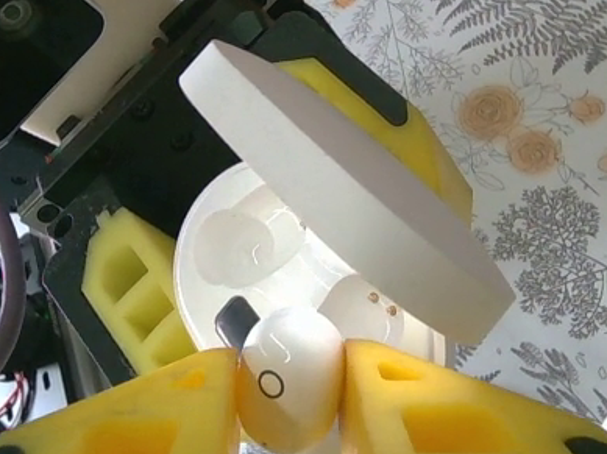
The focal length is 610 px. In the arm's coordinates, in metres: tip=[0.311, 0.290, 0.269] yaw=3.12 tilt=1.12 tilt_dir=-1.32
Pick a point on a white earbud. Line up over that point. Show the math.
White earbud: pixel (287, 378)
Spot straight below the gripper: (291, 375)
Offset right in the image ≈ 0.003 m
Offset up in the image ≈ -0.003 m
Image right, in the arm's axes = (cos(yaw), sin(yaw)) = (cos(3.12), sin(3.12)) = (-1.000, 0.022)
Image up, in the arm's axes = (-sin(yaw), cos(yaw)) = (-0.022, -1.000)
Move = offset right × image right + offset up × image up = 0.003 × (-1.000, 0.022) + (-0.003) × (-0.022, -1.000) = (-0.003, 0.003) m
Target = tip + move = (0.311, 0.290) + (-0.003, 0.003) = (0.308, 0.293) m
Distance to move = √((-0.003)² + 0.003²) = 0.004 m
Lined up before the move (within 0.02 m)? 0.004 < 0.02, so yes
